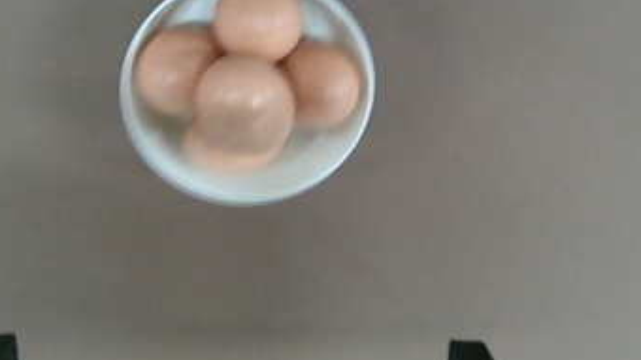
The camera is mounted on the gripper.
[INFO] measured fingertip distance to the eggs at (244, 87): 18.1 centimetres
